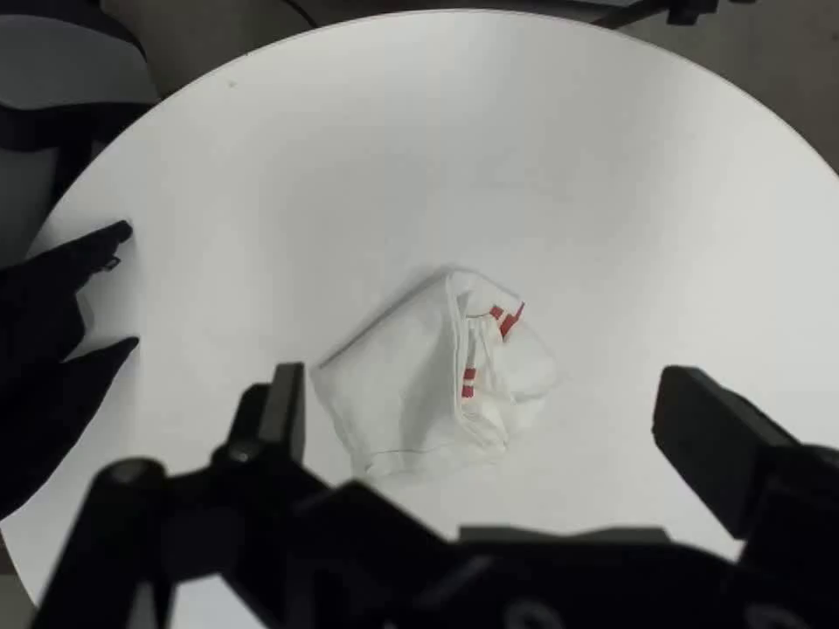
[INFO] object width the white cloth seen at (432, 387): 0.207m
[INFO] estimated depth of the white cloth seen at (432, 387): 0.602m
